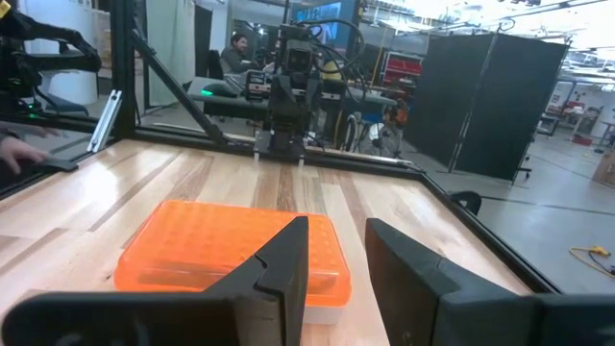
### Depth estimate for the dark partition at pixel (490, 95), please. Answer in meters. Reply in plain English.
3.7 m.

### Depth estimate for the spot at pixel (513, 118), please. Answer in meters. Reply in plain English.
3.7 m.

### Depth estimate for the spot at pixel (531, 182), please. Answer in meters. Reply in plain English.
4.3 m.

### Depth estimate for the spot at pixel (201, 17), please. Answer in meters. Reply in plain English.
4.9 m.

### Depth estimate for the spot at pixel (520, 169), please. Answer in meters. Reply in plain English.
4.0 m.

### Depth estimate for the spot at pixel (76, 252), please. Answer in meters. Reply in plain English.
0.3 m.

### Is the spot at pixel (173, 254) less than 0.14 m out from the lens? (yes/no)
no

### Estimate how far the spot at pixel (76, 252) lies from the dark partition at pixel (490, 95) in the physical scene. Answer in meters. Reply in plain English.
Roughly 4.2 m in a straight line.

